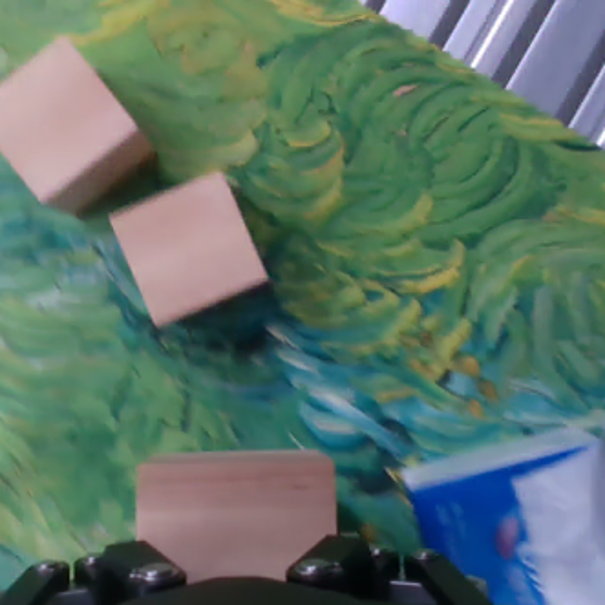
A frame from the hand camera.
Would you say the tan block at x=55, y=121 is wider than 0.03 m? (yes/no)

Yes

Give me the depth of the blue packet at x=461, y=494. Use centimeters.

Looks like 40.5 cm.

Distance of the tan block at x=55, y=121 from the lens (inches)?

Roughly 15.9 in from the viewpoint.

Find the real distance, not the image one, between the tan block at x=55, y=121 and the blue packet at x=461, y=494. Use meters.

I get 0.269 m.

